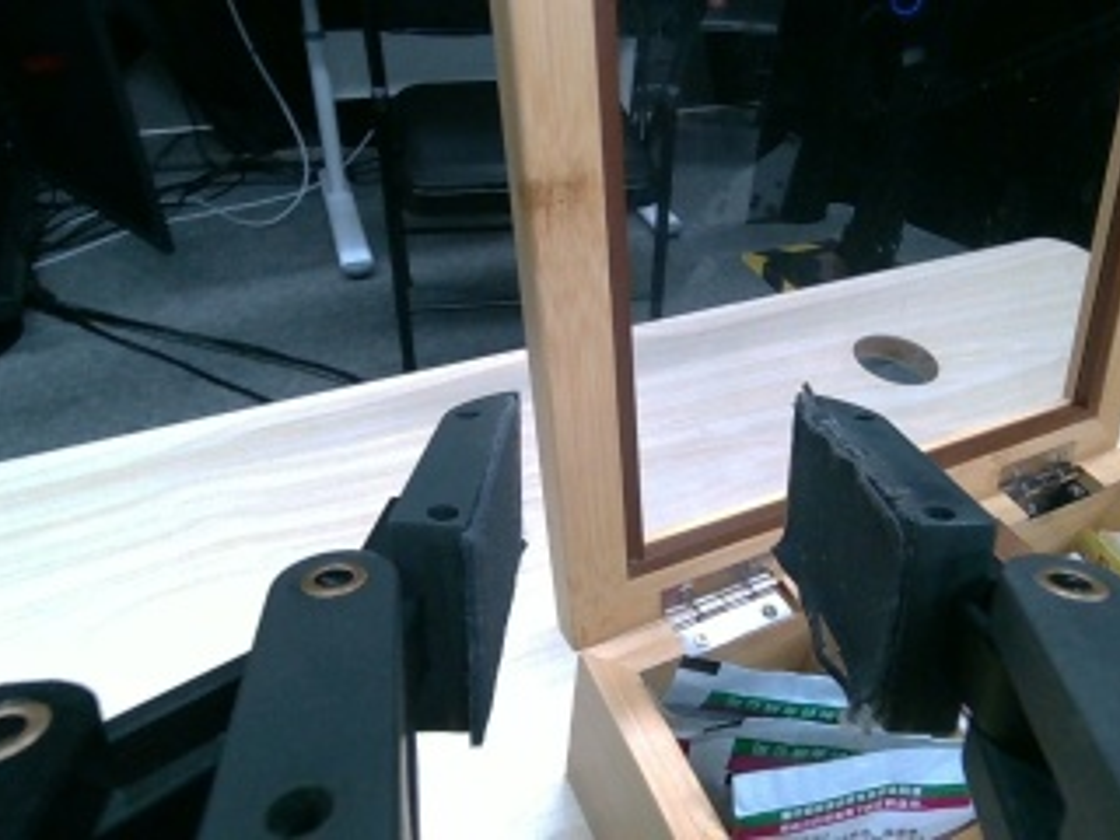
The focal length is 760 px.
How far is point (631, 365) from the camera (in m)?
0.185
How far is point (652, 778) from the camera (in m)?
0.180
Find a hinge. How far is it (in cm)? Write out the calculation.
Location: (726, 603)
Edge pixels: (713, 574), (740, 635)
Apparent size = √((740 − 713)² + (635 − 574)²) = 67 px
True size ≈ 1.8 cm
Distance from the camera = focal length × true size / apparent size = 760 × 1.8 / 67 = 20.4 cm
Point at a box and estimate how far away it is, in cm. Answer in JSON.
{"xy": [1030, 337], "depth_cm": 25.8}
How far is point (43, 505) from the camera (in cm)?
32.2
